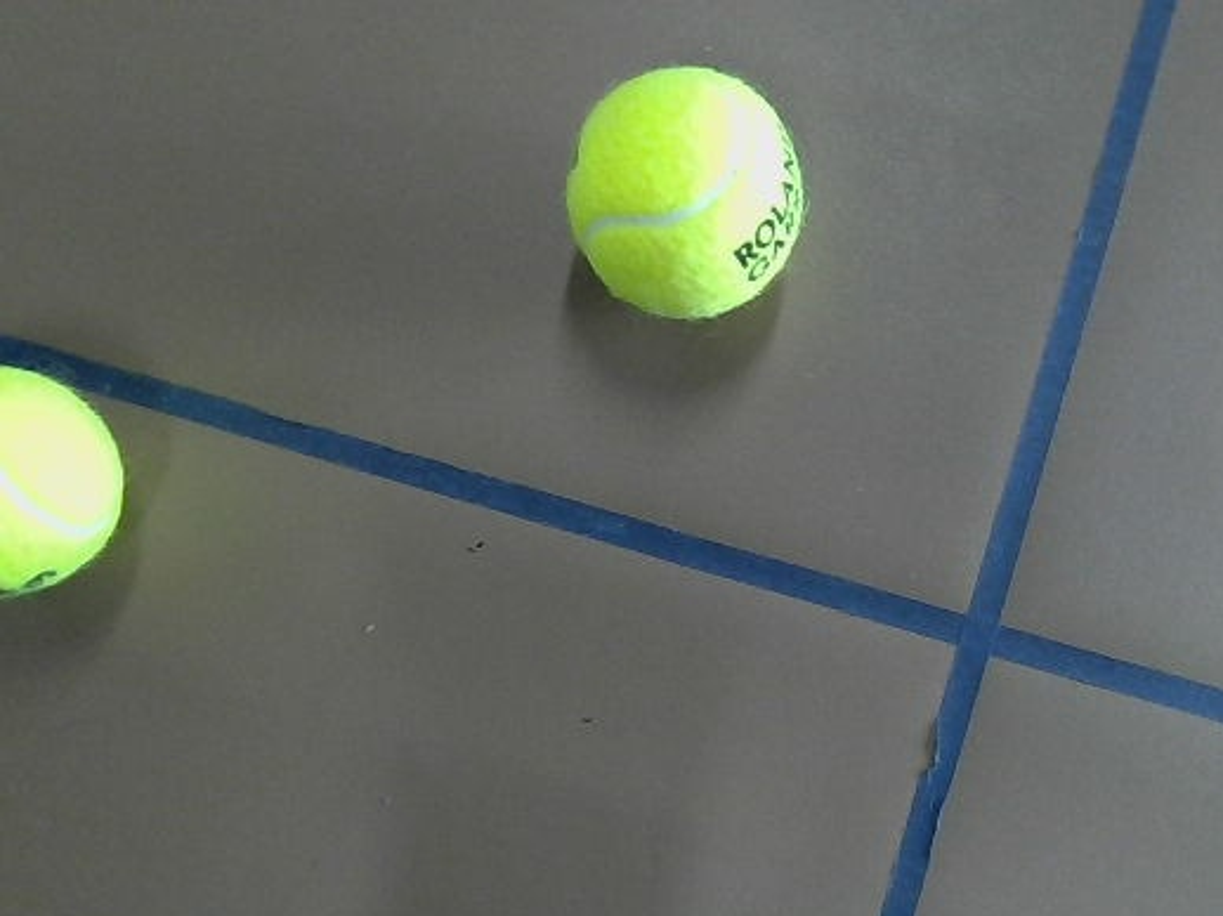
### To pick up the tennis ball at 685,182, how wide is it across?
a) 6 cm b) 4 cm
a) 6 cm

